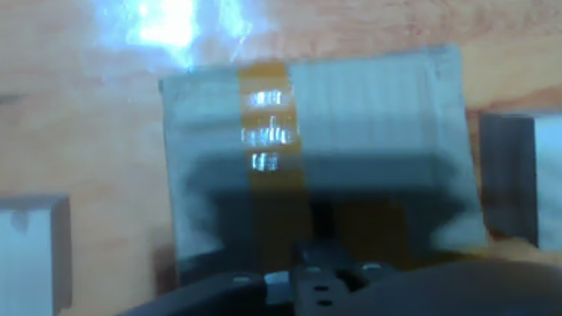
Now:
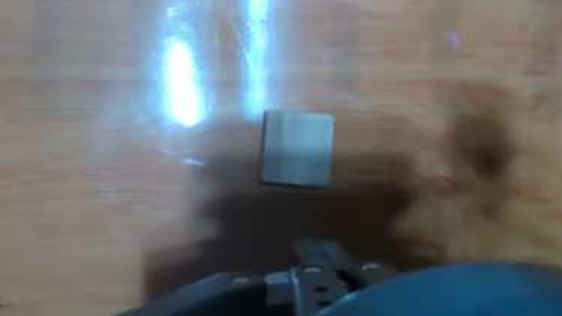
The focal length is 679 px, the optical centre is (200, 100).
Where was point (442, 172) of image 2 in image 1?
out of view
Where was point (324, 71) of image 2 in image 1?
out of view
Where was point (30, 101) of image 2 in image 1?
out of view
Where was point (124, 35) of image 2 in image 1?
out of view
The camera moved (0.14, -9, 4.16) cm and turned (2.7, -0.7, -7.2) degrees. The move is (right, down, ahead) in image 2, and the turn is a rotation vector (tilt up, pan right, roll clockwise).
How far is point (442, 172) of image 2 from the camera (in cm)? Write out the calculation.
In image 1: out of view, so can't triangulate
Estimated depth ≈ 31.1 cm
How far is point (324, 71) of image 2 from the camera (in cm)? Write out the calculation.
In image 1: out of view, so can't triangulate
Estimated depth ≈ 31.3 cm
